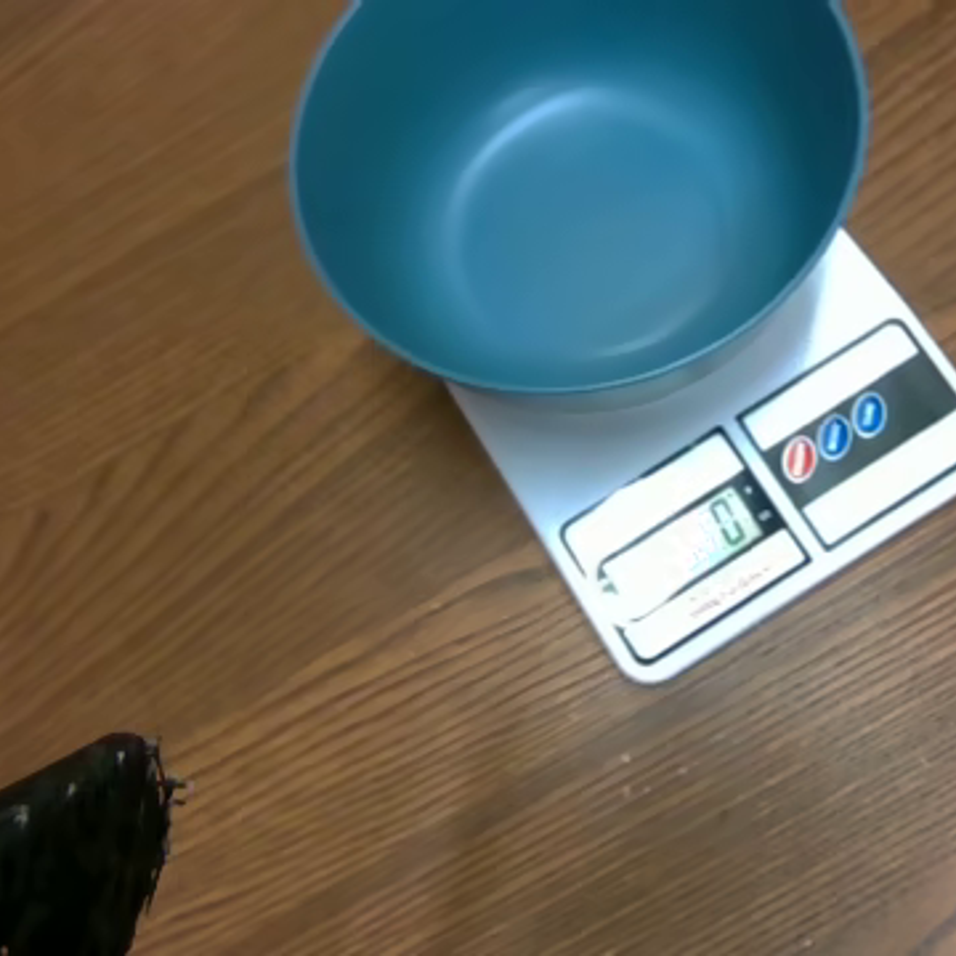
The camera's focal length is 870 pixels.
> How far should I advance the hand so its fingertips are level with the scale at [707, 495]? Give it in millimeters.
The scale at [707, 495]: 194 millimeters.
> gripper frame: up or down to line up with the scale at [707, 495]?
Go down.
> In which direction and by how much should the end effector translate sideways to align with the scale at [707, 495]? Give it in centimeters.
Approximately 4.3 centimeters right.
